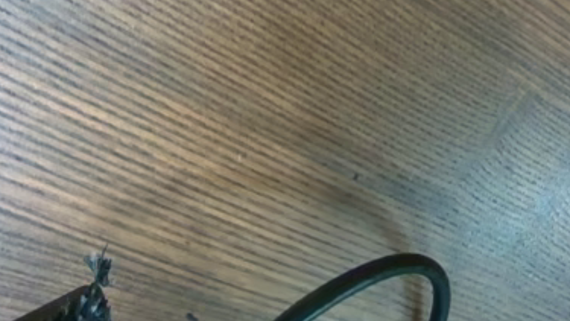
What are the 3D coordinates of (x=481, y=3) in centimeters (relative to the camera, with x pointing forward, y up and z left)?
(13.1, 4.4, -5.5)

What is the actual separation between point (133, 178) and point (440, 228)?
0.307 feet

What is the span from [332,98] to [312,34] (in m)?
0.018

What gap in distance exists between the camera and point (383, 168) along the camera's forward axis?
146 millimetres

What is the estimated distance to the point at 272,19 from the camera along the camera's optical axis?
0.126 m

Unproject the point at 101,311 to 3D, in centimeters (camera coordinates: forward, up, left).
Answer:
(10.0, -2.8, 3.4)

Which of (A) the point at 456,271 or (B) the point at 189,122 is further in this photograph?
(A) the point at 456,271

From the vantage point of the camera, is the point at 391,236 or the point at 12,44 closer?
the point at 12,44

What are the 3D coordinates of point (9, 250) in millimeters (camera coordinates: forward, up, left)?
(139, -23, 70)

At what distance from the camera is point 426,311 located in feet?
0.550

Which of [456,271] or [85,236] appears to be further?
[456,271]

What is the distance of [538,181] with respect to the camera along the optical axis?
0.155 meters

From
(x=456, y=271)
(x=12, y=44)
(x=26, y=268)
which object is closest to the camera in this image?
(x=12, y=44)

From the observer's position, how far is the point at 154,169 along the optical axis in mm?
136

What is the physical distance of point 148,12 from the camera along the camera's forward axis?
122mm

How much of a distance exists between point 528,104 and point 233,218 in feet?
0.315

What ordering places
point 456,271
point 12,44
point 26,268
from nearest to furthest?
point 12,44 → point 26,268 → point 456,271

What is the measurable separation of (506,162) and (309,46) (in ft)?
0.245

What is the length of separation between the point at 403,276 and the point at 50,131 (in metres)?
0.111

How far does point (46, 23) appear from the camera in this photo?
0.120 m

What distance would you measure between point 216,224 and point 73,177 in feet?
0.126

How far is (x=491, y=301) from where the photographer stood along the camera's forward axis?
17.1cm

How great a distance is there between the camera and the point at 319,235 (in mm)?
150
